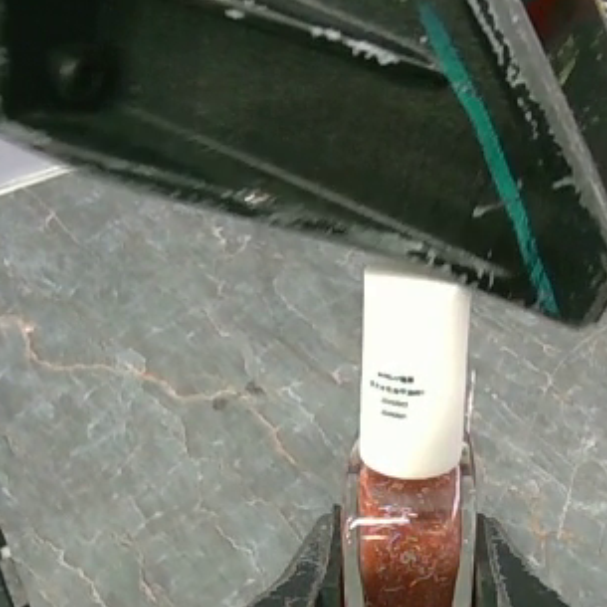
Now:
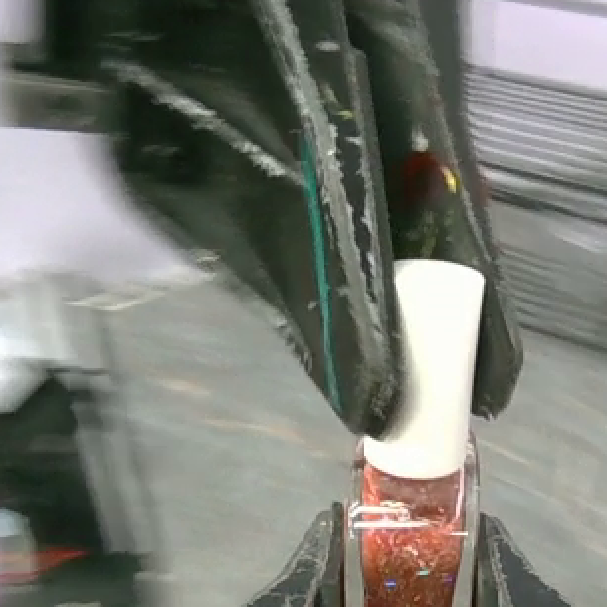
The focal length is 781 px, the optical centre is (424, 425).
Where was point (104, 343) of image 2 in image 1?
out of view
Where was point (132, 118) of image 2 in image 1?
moved
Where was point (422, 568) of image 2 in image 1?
moved
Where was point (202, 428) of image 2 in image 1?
[36, 373]
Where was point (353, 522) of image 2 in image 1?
moved
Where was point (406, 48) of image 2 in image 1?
moved
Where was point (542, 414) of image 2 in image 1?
hidden
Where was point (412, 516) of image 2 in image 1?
moved
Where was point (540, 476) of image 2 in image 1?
hidden
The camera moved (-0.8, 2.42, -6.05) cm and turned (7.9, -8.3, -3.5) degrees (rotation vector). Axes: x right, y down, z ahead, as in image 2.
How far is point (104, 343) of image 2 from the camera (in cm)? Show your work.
In image 1: out of view, so can't triangulate
Depth ≈ 70.3 cm
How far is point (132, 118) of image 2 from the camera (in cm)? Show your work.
In image 1: it moved, so can't triangulate
Depth ≈ 13.9 cm
